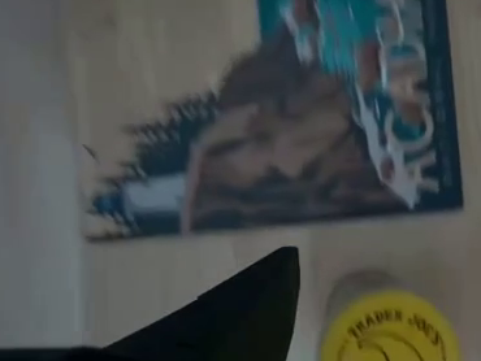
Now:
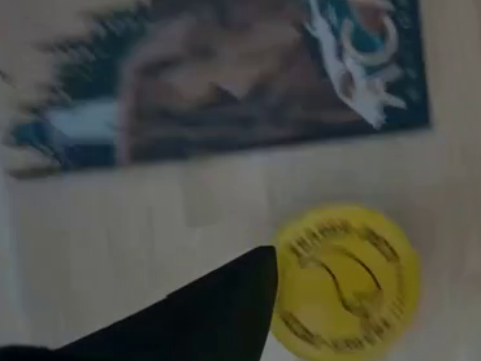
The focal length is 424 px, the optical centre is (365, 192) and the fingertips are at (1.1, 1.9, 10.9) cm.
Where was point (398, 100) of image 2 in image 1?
[433, 183]
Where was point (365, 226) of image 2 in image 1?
[415, 314]
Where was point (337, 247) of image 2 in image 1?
[390, 331]
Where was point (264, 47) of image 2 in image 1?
[316, 134]
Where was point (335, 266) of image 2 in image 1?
[388, 348]
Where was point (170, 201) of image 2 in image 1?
[225, 268]
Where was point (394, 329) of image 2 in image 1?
out of view
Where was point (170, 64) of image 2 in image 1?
[234, 147]
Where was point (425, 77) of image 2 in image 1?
[459, 163]
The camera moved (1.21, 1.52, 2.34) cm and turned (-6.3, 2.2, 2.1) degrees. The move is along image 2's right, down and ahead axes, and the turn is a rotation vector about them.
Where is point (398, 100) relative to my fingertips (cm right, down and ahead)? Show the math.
Same point in image 1: (433, 183)
Lens distortion: small
Corrected for the turn = (433, 183) rotated by (6.3, -2.2, -2.1) degrees = (416, 134)
Parallax in y = 134 - 100 = 34 px
Pixels from centre = 134 - 192 = -58 px
Depth = (focal length * move down - pixels from centre * move ahead) / parallax = (424 * 1.52 - (-58) * 2.34) / 34 = (644.48 - (-135.72)) / 34 = 780.2 / 34 = 22.9 cm
Right of the camera = (x - centre x) * depth / focal length = (398 - 365) * 22.9 / 424 = 1.8 cm
Down from the camera = (y - centre y) * depth / focal length = (100 - 192) * 22.9 / 424 = -5.0 cm
Offset = (right, down, depth) - fingertips = (1.8, -5.0, 22.9) - (1.1, 1.9, 10.9) = (0.7, -6.9, 12.0) cm
Would closing now pinch that exact spot? no
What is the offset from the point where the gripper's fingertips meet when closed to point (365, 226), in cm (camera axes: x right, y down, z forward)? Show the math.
Same point in image 1: (415, 314)
Lens distortion: small
Corrected for the turn = (415, 314) rotated by (6.3, -2.2, -2.1) degrees = (401, 263)
Parallax in y = 263 - 226 = 37 px
Pixels from centre = 263 - 192 = 71 px
Depth = (focal length * move down - pixels from centre * move ahead) / parallax = (424 * 1.52 - 71 * 2.34) / 37 = (644.48 - 166.14) / 37 = 478.34 / 37 = 12.9 cm
Right of the camera = (x - centre x) * depth / focal length = (365 - 365) * 12.9 / 424 = 0.0 cm
Down from the camera = (y - centre y) * depth / focal length = (226 - 192) * 12.9 / 424 = 1.0 cm
Offset = (right, down, depth) - fingertips = (0.0, 1.0, 12.9) - (1.1, 1.9, 10.9) = (-1.1, -0.9, 2.0) cm
Would closing now pinch that exact spot? no
